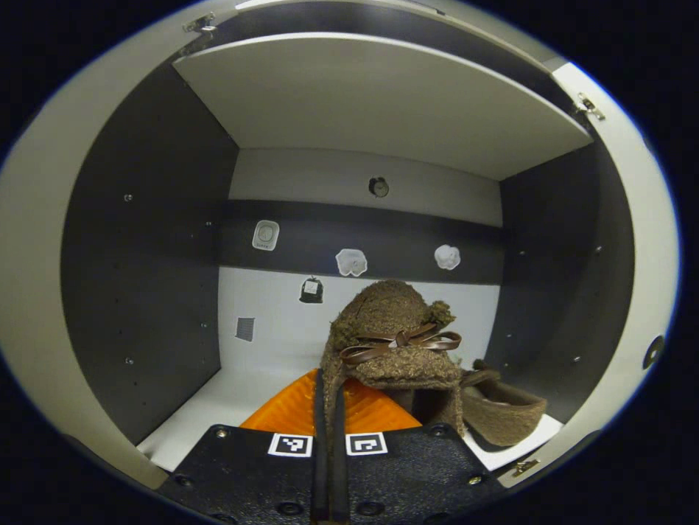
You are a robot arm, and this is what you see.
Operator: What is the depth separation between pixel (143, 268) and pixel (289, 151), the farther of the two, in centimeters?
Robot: 17.3 cm behind.
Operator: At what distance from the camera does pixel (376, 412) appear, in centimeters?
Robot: 8.6 cm or so.
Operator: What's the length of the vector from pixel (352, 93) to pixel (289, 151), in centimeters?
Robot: It comes to 16.4 cm.
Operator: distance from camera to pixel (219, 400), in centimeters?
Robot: About 23.7 cm from the camera.
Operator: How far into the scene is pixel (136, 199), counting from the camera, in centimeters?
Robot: I'd say 12.6 cm.
